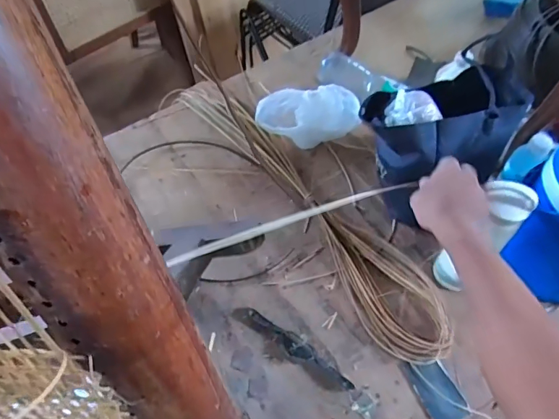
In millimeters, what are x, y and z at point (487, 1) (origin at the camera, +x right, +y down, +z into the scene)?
(531, -531, 1132)

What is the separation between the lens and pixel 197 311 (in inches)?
28.35

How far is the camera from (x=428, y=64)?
977mm

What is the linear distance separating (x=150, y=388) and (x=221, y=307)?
423 millimetres

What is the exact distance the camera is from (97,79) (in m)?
1.91

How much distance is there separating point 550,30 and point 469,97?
387 mm

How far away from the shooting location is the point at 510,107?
0.64 meters

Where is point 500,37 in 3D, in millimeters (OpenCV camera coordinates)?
(507, -395, 1018)

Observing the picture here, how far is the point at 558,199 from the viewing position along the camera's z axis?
1.894 feet

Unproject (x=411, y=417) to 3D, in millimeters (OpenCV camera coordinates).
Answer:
(188, 296, 626)

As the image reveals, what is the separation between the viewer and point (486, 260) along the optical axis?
454mm

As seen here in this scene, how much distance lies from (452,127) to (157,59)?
67.88 inches

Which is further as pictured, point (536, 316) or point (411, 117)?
point (411, 117)

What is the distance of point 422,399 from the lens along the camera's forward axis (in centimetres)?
63.5

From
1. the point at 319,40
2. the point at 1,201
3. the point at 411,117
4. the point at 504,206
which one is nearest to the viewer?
the point at 1,201

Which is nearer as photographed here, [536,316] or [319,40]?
[536,316]

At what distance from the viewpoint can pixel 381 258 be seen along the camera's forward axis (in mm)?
747

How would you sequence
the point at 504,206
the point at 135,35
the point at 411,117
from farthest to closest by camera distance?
the point at 135,35, the point at 411,117, the point at 504,206

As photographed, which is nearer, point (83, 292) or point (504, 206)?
point (83, 292)

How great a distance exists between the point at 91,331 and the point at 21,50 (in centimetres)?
16.6

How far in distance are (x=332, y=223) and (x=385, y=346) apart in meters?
0.22

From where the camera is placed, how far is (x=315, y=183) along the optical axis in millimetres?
845

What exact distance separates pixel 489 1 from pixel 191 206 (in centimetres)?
91.9
